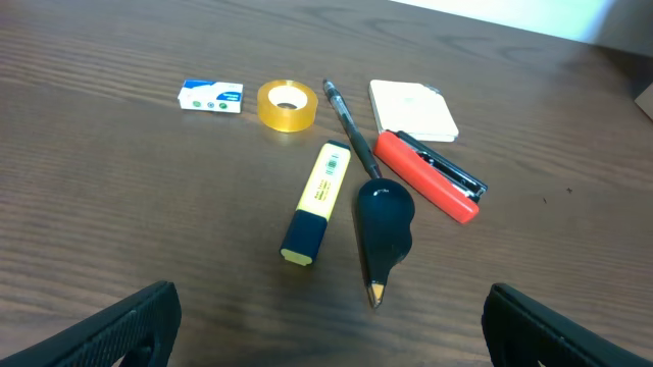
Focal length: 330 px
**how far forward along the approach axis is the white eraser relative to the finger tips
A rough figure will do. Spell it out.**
Twenty-three centimetres

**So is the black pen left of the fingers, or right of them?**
Right

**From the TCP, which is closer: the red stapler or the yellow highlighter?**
The yellow highlighter

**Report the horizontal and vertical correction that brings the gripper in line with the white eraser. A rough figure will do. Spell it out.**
Left ten centimetres and up one centimetre

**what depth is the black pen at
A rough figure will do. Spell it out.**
Thirty-two centimetres

